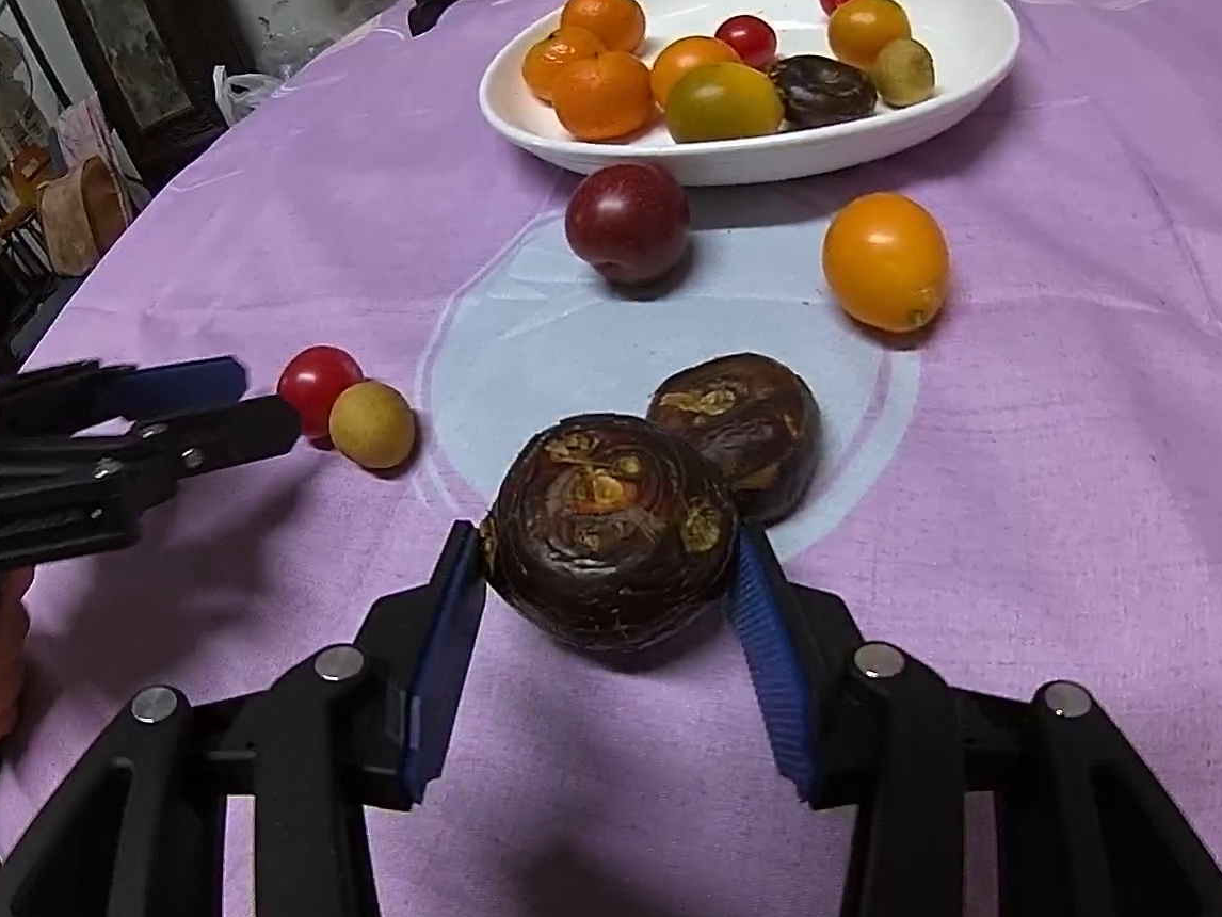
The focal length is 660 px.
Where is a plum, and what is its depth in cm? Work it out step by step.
Position in the image: (629, 222)
Edges: (564, 226), (689, 226)
Span in the image = 689 - 564 = 125 px
True span ≈ 3.8 cm
Distance = focal length × true span / span in the image = 660 × 3.8 / 125 = 20.1 cm
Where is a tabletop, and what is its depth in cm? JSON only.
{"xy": [1152, 421], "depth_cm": 12.0}
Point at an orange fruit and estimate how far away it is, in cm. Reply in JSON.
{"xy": [886, 261], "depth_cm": 15.4}
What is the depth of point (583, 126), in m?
0.259
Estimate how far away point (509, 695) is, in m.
0.130
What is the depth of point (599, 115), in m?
0.255
